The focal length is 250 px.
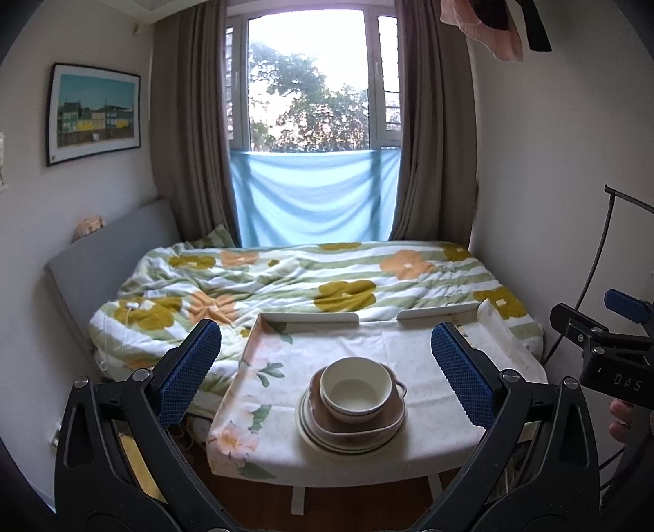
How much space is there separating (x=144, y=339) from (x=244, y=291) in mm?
520

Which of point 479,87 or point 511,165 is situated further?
point 479,87

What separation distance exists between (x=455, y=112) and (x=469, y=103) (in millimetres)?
136

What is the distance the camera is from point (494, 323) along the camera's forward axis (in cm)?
52.4

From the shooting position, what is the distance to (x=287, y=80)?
4.634 feet

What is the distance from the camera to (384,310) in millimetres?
930

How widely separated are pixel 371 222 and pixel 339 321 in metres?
1.23

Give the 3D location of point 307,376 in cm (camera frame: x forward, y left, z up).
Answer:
(48.0, 4.1, -26.1)

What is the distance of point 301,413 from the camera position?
1.167 feet

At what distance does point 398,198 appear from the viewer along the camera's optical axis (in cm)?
152.8

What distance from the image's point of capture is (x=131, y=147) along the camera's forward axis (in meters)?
1.07

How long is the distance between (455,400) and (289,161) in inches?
62.89

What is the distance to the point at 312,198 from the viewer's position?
169.6 centimetres

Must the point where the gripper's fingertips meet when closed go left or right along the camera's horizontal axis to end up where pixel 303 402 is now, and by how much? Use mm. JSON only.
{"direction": "left", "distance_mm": 41}

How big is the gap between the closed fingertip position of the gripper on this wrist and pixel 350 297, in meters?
0.93

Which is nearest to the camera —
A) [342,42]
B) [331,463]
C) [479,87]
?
[331,463]

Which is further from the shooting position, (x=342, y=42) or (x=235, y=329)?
(x=342, y=42)

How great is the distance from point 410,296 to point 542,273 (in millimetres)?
650

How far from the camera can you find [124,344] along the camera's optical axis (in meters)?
0.61

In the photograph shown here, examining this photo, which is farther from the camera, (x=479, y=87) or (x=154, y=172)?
(x=154, y=172)

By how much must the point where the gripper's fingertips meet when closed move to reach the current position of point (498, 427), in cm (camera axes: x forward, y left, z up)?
(-8.8, -4.6, -1.2)

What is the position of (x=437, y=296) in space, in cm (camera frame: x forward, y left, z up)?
(102.9, -48.6, -19.8)

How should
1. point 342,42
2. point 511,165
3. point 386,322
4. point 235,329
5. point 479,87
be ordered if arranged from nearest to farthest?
point 386,322 → point 235,329 → point 511,165 → point 479,87 → point 342,42

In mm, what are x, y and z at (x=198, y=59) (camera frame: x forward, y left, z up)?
(1113, 826, 1230)

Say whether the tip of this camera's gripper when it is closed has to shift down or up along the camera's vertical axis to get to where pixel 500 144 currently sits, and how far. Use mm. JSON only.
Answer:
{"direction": "up", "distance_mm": 633}

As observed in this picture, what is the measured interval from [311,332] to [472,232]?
1.41 metres

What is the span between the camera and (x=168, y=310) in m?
0.83
